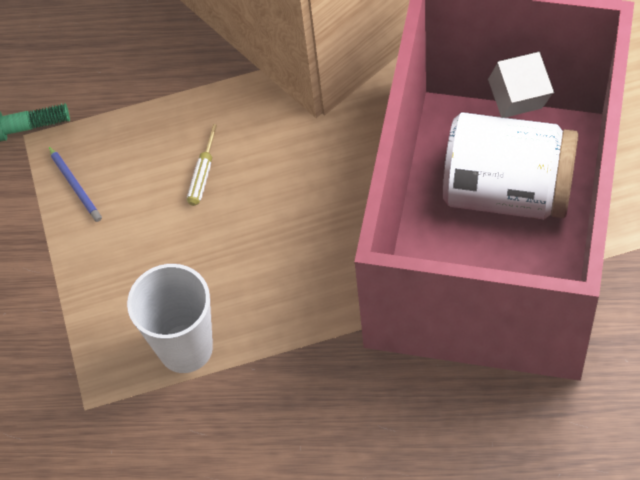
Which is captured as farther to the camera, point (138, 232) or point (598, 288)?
point (138, 232)

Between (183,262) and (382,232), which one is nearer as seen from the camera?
(382,232)

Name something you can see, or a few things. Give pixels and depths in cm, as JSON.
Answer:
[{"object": "cube", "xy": [520, 85], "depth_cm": 133.6}, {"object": "jar", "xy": [509, 166], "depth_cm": 133.4}]

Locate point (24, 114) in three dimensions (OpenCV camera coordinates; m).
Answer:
(-0.299, -0.127, 1.474)

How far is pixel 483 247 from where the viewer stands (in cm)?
138.9

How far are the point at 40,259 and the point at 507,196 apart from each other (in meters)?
0.456

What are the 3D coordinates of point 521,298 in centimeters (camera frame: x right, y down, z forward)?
(16.6, 4.8, 120.1)

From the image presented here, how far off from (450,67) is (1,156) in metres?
0.463

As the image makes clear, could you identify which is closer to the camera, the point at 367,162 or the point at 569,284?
the point at 569,284

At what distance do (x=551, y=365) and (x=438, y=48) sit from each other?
32.9 cm

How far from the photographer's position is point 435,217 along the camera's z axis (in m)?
1.409

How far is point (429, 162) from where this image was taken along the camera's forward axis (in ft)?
4.722

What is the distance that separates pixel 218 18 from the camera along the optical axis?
1507mm

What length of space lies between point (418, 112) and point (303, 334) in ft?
0.826

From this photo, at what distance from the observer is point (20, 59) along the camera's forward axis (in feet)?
5.054

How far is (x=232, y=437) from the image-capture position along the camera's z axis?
1.317 meters

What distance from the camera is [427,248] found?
139.3 cm

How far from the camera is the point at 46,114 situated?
1.476m
